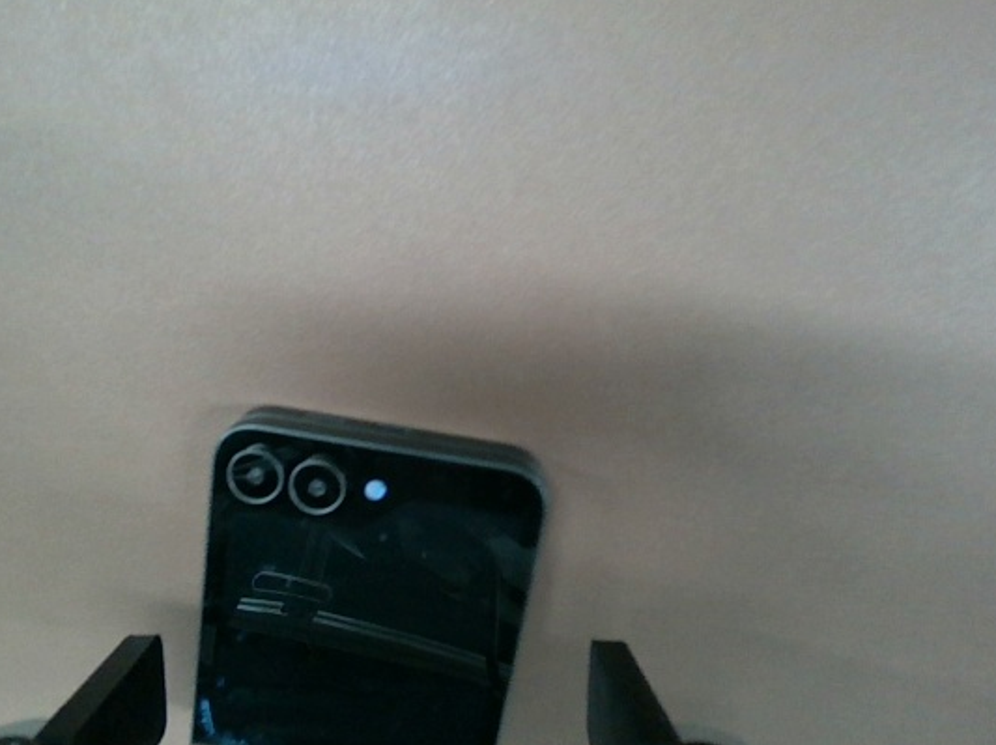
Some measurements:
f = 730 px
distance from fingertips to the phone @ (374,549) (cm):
2.7
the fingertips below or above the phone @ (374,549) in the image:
below
